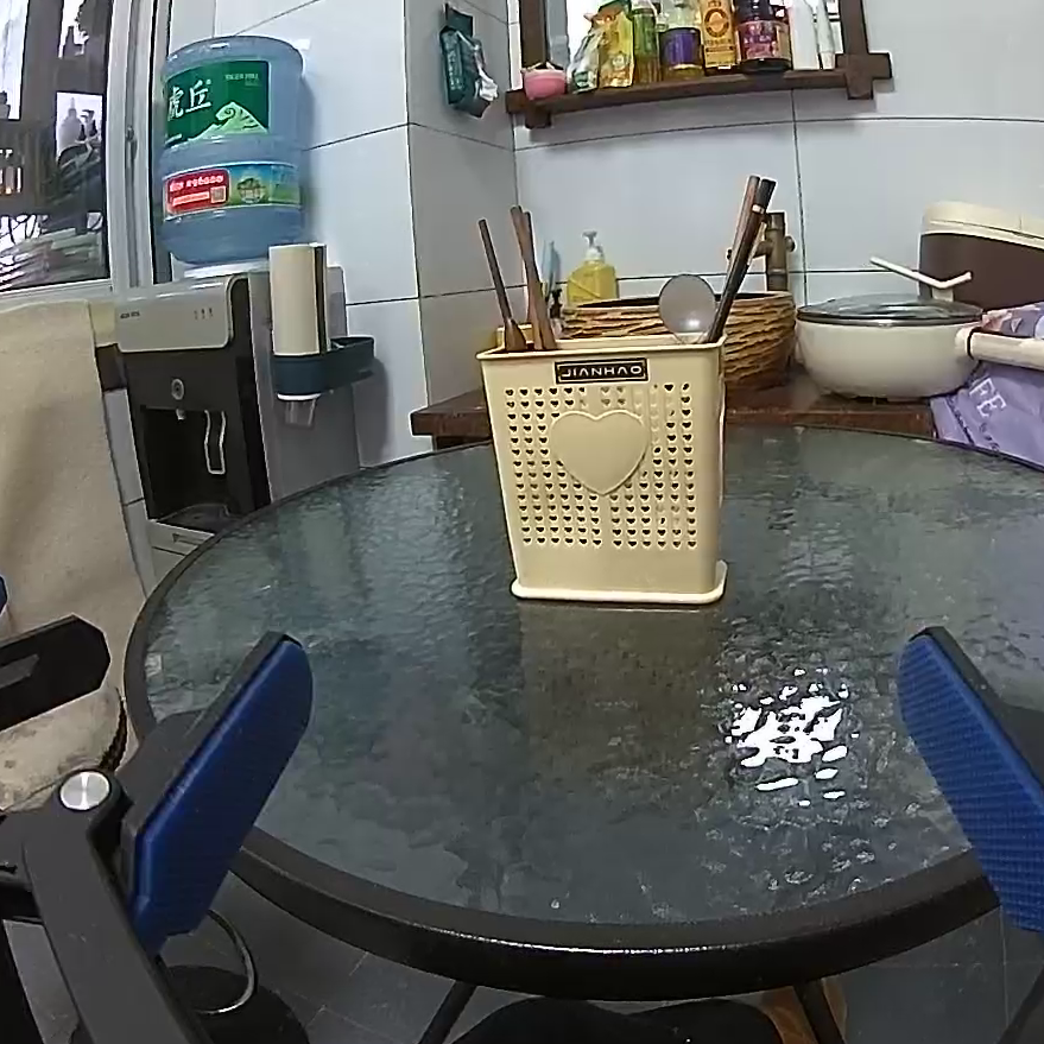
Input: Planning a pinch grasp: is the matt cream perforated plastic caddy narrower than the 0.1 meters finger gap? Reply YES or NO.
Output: NO
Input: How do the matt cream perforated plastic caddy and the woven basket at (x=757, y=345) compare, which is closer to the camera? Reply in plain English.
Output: The matt cream perforated plastic caddy is nearer the lens.
